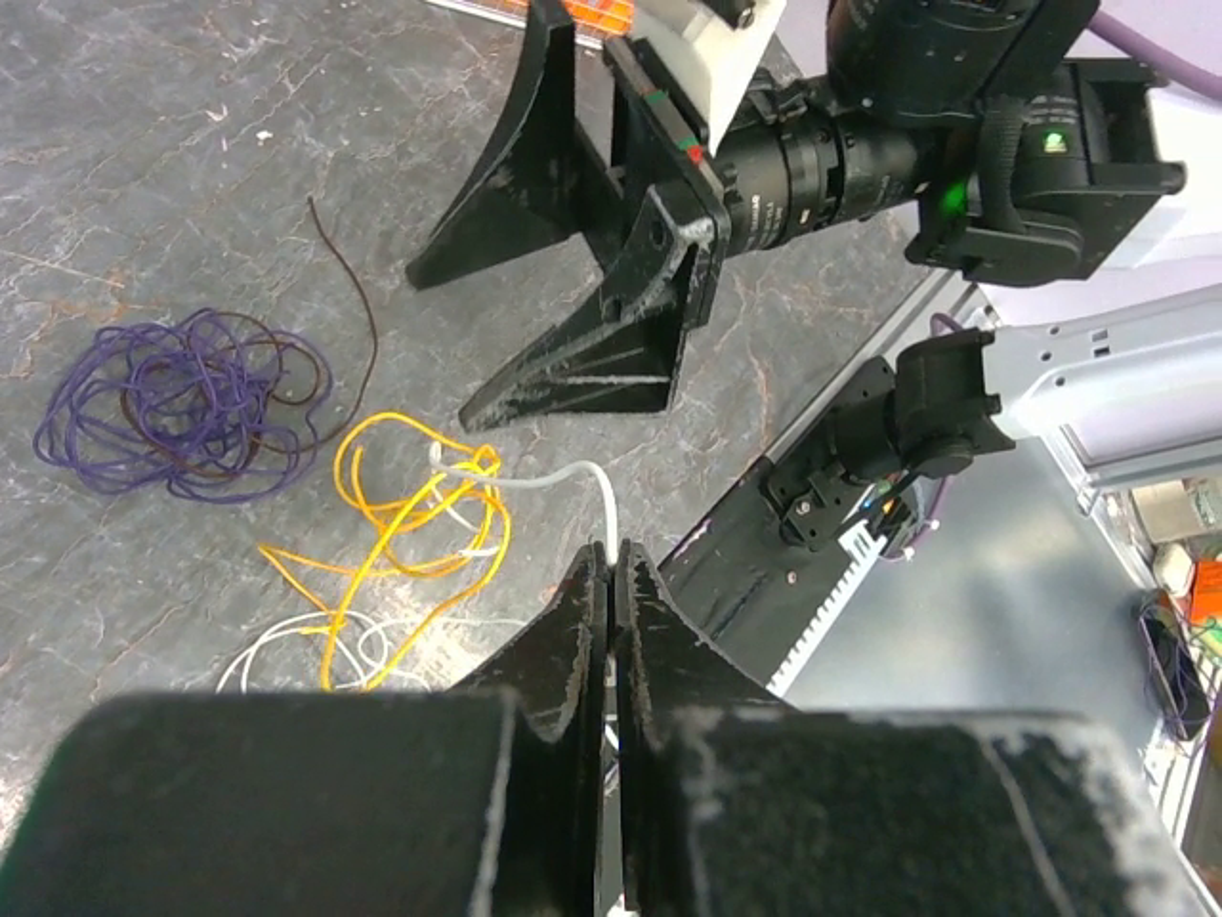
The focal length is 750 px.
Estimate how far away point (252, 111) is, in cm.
42.7
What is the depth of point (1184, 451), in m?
0.743
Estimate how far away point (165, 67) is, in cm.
40.7
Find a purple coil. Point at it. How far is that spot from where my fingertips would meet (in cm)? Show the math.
Where the fingertips would meet: at (610, 558), depth ≈ 14.9 cm
Purple coil: at (201, 405), depth ≈ 37.7 cm
Forward = object depth - fingertip depth = 37.7 - 14.9 = 22.8 cm
Right of the fingertips ≈ -21.2 cm
Down from the fingertips ≈ -4.7 cm
Distance = √(forward² + right² + down²) = √(22.8² + (-21.2)² + (-4.7)²) = 31.5 cm
